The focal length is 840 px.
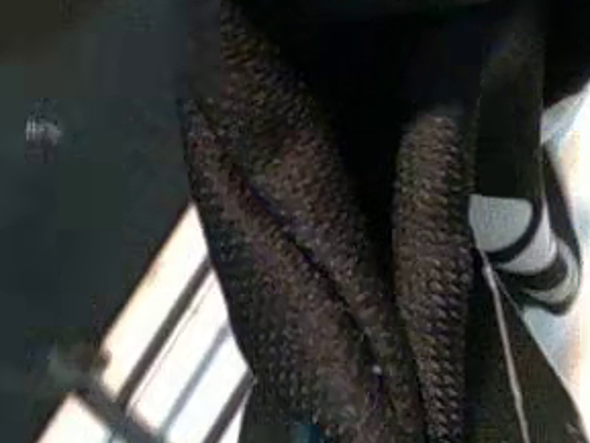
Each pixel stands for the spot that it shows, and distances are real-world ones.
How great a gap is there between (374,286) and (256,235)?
0.036 ft

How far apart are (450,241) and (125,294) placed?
3.359 feet

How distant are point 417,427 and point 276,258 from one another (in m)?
0.018

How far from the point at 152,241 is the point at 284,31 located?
101.6cm

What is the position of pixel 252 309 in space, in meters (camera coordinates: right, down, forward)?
(-0.004, 0.007, 0.071)

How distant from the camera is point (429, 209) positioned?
0.232ft

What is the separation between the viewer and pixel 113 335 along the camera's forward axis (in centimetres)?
104.7

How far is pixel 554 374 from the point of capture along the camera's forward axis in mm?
74

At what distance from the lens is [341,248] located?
7.0 cm

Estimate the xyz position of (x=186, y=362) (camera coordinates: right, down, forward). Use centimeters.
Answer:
(-12.6, 16.1, 100.0)

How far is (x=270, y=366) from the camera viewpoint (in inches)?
2.74

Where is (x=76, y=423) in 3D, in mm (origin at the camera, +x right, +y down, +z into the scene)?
(-261, 239, 1041)

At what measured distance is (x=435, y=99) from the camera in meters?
0.074

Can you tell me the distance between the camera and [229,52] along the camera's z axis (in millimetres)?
70

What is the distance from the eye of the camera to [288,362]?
69 millimetres

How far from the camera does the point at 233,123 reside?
0.072m

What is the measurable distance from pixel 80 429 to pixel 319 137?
102.6 centimetres
